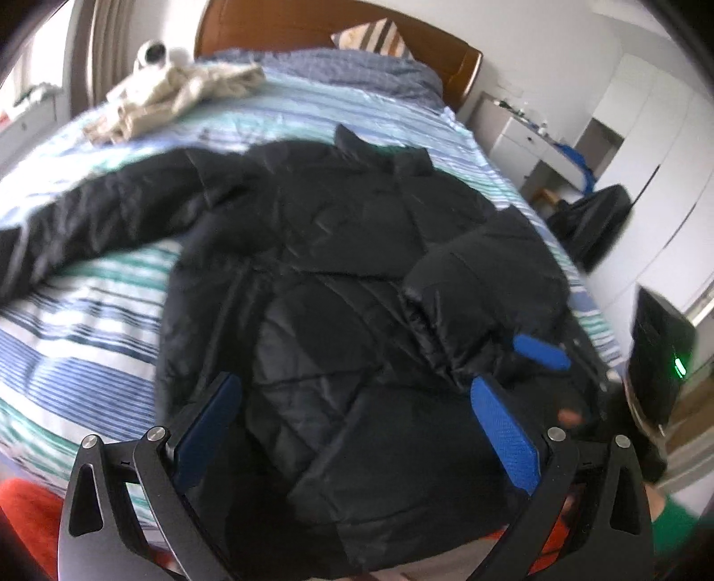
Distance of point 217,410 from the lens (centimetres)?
8.2 centimetres.
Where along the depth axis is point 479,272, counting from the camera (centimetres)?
23.4 centimetres.
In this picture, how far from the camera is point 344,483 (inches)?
4.8 inches.
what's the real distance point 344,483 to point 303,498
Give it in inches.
0.9 inches.
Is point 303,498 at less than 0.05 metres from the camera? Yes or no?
No.
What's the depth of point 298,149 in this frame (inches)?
15.4 inches.
